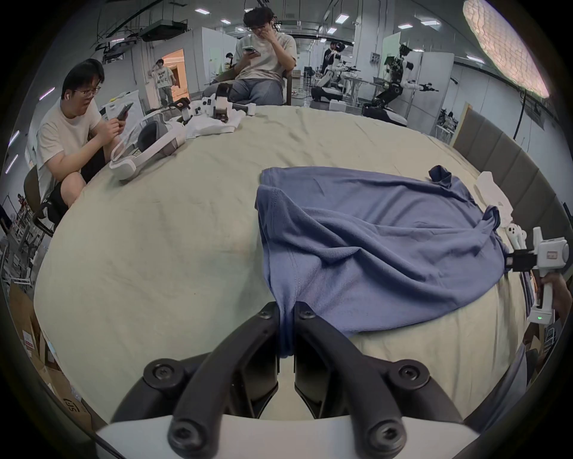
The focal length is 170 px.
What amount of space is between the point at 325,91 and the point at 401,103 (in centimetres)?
165.5

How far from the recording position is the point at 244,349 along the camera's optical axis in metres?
0.060

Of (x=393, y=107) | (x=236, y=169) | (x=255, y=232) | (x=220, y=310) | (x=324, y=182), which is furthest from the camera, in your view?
(x=393, y=107)

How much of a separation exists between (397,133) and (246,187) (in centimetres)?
76.6

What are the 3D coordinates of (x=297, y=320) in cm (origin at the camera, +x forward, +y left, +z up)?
(8.2, -0.6, -4.8)

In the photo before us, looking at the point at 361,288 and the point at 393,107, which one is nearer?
the point at 361,288

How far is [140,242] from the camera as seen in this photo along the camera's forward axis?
0.201 m

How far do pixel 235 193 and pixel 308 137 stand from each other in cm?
28.9

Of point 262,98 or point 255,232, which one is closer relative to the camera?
point 255,232

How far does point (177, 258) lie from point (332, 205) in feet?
0.747

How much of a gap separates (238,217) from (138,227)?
0.190 m

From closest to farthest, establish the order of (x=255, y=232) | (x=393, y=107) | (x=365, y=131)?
(x=255, y=232), (x=365, y=131), (x=393, y=107)

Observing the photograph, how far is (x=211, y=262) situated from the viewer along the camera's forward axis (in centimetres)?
19.0

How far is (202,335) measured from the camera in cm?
13.8

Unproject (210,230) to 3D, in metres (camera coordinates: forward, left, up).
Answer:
(0.220, 0.107, 0.000)

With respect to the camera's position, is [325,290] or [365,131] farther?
[365,131]

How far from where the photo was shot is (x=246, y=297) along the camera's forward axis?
0.168 m

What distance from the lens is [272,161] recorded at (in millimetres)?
332

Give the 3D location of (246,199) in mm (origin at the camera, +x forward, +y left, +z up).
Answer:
(259, 63, 48)

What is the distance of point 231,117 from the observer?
505mm

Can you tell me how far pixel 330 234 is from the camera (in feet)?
0.560

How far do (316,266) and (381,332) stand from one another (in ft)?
0.345

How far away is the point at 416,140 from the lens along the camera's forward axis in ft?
1.882
